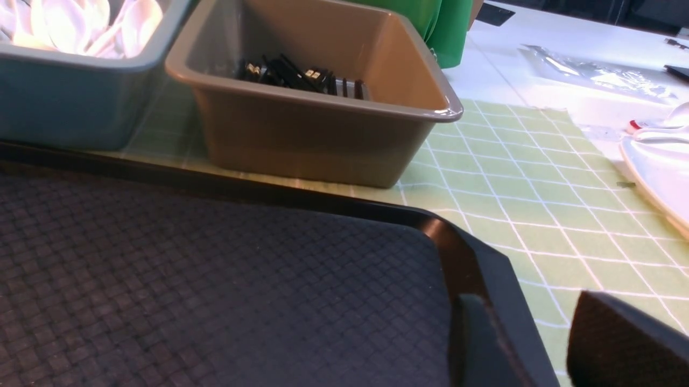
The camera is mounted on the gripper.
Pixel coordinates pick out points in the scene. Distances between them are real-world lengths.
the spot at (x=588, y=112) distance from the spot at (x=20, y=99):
61 centimetres
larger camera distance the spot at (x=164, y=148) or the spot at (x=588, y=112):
the spot at (x=588, y=112)
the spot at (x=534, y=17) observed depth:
106 centimetres
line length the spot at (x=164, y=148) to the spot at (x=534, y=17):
92 centimetres
